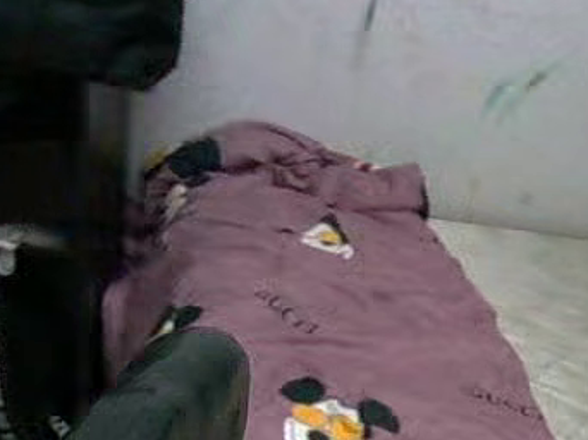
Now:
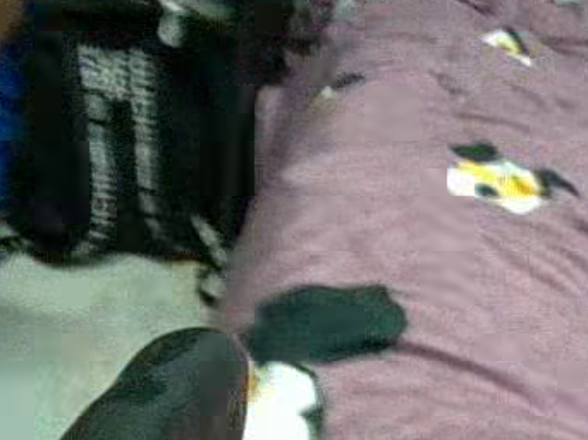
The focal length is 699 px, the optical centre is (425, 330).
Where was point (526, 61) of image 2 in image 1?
[347, 252]
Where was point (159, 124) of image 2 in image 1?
[4, 345]
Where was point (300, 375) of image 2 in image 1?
out of view
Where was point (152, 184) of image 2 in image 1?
[3, 402]
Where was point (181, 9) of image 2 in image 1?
[15, 245]
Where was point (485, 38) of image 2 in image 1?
[308, 236]
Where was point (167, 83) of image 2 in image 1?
[8, 305]
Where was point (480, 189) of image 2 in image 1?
[311, 437]
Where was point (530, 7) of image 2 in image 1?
[348, 180]
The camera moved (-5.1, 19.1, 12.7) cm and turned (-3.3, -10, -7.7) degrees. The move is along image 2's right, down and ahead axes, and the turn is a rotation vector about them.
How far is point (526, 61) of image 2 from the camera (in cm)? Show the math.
In image 1: (347, 252)
Lens distortion: small
Without the rotation = (347, 252) rotated by (3.3, 10, 7.7) degrees = (483, 210)
Shift in y = 210 - 61 = 149 px
Pixels from centre = 210 - 330 = -120 px
Depth = (focal length * move down - pixels from centre * move ahead) / shift = (699 * 19.1 - (-120) * 12.7) / 149 = (13350.9 - (-1524)) / 149 = 14874.9 / 149 = 99.8 cm
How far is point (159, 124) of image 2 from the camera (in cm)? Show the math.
In image 1: (4, 345)
Lens distortion: small
Without the rotation = (4, 345) rotated by (3.3, 10, 7.7) degrees = (159, 261)
Shift in y = 261 - 124 = 137 px
Pixels from centre = 261 - 330 = -69 px
Depth = (focal length * move down - pixels from centre * move ahead) / shift = (699 * 19.1 - (-69) * 12.7) / 137 = (13350.9 - (-876.3)) / 137 = 14227.2 / 137 = 103.8 cm
